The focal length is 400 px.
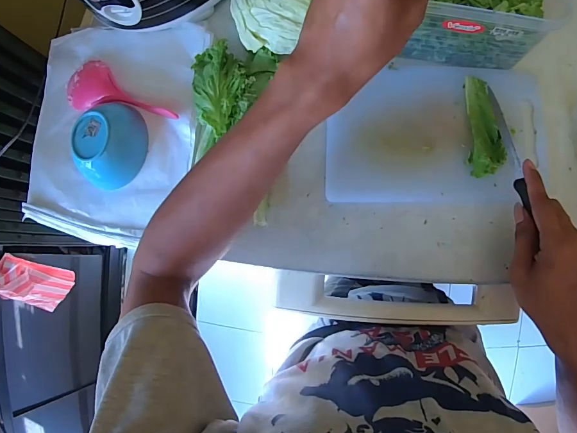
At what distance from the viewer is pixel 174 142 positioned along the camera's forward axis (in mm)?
426

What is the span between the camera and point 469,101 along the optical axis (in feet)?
1.206

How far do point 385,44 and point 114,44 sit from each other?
15.49 inches

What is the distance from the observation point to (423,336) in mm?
383

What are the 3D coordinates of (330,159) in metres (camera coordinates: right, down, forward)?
(0.042, -0.058, 0.396)

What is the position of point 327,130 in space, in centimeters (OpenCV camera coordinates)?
(3.9, -8.7, 39.3)

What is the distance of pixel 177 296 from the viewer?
32.0 centimetres

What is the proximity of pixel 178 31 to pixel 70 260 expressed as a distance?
1.521 meters

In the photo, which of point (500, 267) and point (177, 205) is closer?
point (177, 205)

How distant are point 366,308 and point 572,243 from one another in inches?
8.92

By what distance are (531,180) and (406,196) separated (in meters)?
0.128

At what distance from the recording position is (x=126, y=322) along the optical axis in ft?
0.918

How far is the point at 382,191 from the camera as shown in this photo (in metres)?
0.389

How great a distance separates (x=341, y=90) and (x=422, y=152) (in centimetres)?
17.4

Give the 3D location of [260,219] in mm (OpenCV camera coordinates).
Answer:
(-28, 3, 401)

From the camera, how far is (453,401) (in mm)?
261

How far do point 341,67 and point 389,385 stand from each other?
0.791ft

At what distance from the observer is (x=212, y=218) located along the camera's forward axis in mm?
287

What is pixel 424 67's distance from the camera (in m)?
0.379
